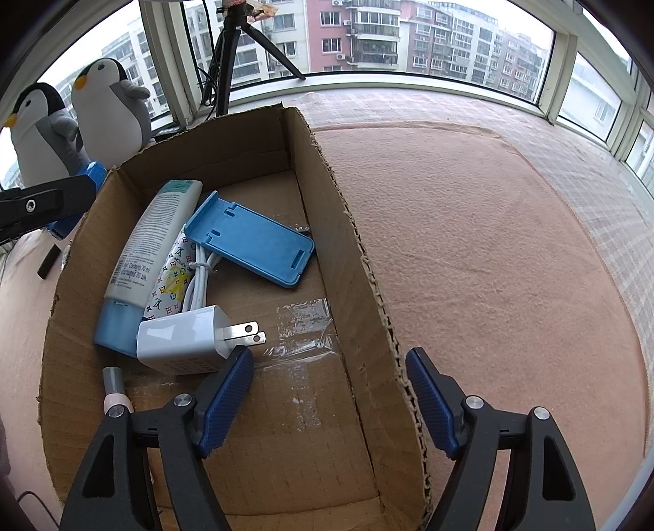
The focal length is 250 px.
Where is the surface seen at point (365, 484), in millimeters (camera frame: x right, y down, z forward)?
(18, 93, 89)

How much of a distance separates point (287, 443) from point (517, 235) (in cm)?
21.9

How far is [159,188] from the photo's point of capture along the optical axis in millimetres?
177

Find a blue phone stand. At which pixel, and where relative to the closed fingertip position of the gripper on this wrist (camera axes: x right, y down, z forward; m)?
(249, 242), offset (-0.046, -0.060, 0.012)

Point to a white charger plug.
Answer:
[192,341]

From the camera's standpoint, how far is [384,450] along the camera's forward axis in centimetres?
7.9

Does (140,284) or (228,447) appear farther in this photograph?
(140,284)

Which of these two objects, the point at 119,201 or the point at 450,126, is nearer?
the point at 119,201

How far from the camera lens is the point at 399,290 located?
0.472 ft

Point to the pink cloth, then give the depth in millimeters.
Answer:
(491, 244), 159 millimeters

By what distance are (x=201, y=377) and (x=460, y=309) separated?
15.2 centimetres

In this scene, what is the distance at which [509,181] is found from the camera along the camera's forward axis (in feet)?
0.654

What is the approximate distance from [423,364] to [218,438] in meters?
0.080

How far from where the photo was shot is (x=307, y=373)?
0.118 m

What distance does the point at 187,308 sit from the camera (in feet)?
0.419

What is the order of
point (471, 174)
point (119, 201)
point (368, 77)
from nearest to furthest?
point (119, 201), point (471, 174), point (368, 77)

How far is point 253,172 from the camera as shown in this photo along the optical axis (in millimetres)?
194

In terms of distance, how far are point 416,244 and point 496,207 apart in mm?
99

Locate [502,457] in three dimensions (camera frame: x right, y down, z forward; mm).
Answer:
(97, 96, 89)

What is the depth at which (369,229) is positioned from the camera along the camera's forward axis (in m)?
0.168
